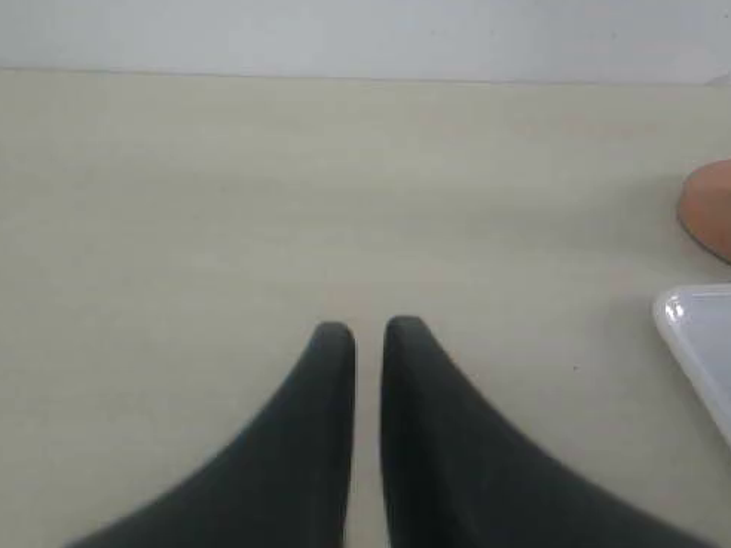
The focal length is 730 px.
How much distance separates the camera from the spot at (177, 155), in inches? Round it. Return JSON.
Answer: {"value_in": 22}
Where along the depth axis is the spot at (583, 138), counting from the camera, in inches? Round it. Return JSON.
Answer: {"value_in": 23}
Along the viewing direction, how far away is the spot at (693, 477), in inches? Round it. Return JSON.
Answer: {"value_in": 13}
Quick one: depth of the spot at (632, 132), in inches? Round it. Return JSON.
Answer: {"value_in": 24}
distance from camera to the spot at (681, 343), in inches? Round it. Return JSON.
Answer: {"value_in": 15}
The spot at (266, 51) is how far from the camera, in inches? Round it. Return JSON.
Answer: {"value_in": 26}
How far off is the spot at (26, 462) from whoever took this picture, in inches? Round it. Return JSON.
Answer: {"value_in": 13}
In the actual world, the spot at (681, 343) is how far from the spot at (26, 462), in inches? Round it. Return JSON.
Answer: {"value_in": 13}
